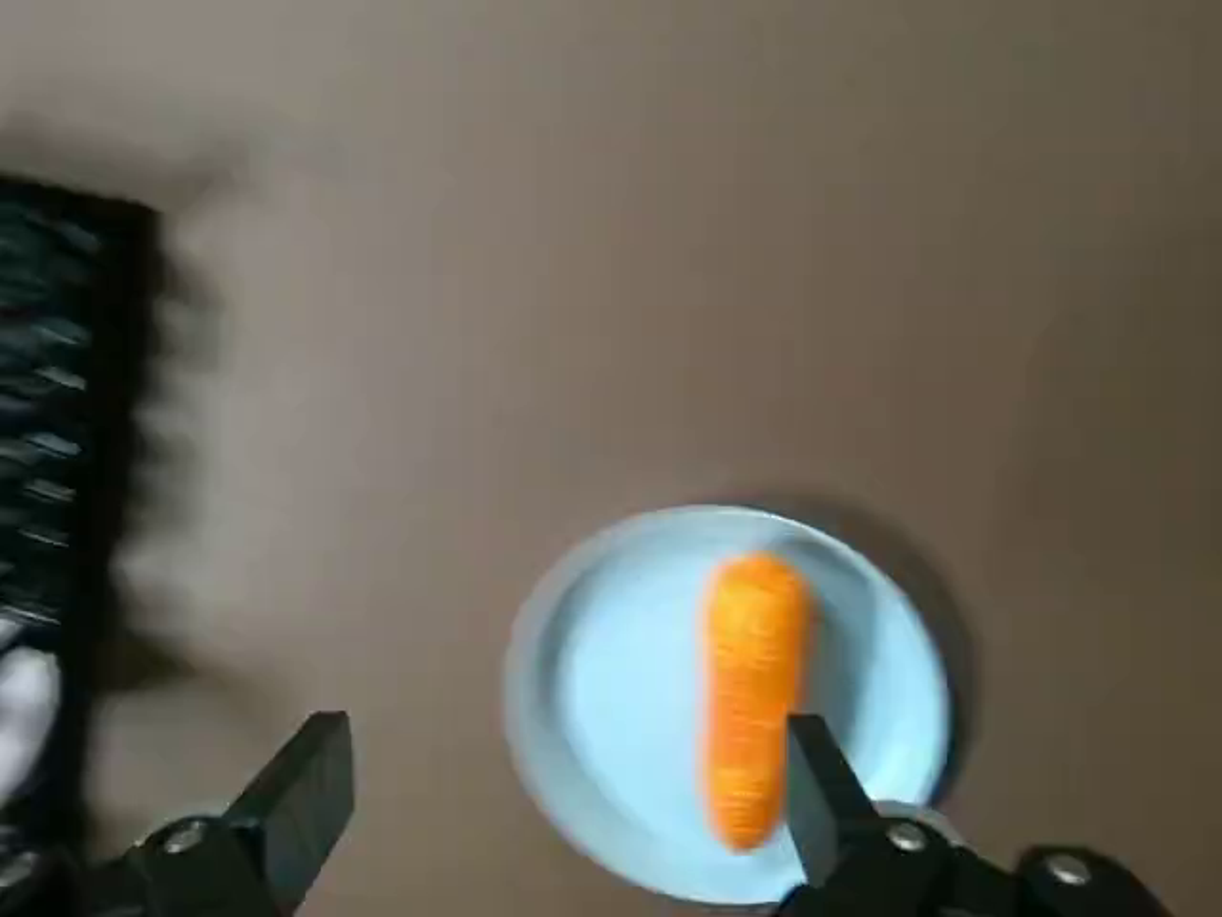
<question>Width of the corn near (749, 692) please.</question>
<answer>3.8 cm</answer>
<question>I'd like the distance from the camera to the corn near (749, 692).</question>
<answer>29.2 cm</answer>
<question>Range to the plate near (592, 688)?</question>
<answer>34.3 cm</answer>
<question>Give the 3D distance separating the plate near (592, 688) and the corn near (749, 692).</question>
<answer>8.3 cm</answer>
